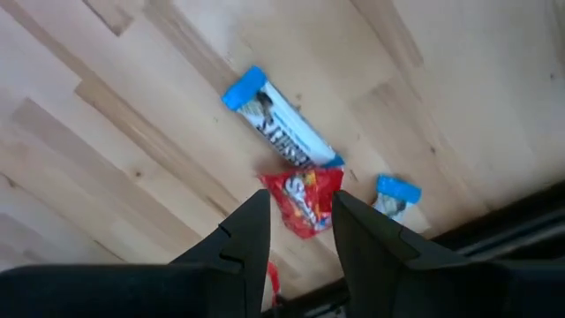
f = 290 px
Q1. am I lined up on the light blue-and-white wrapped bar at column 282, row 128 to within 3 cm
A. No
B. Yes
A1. B

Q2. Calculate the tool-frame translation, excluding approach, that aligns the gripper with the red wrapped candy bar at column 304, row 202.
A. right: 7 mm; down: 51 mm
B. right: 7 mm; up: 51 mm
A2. A

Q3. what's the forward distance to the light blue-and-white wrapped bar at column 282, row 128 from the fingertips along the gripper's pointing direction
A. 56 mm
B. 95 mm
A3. B

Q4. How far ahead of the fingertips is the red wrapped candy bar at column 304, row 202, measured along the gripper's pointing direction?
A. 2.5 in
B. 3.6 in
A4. B

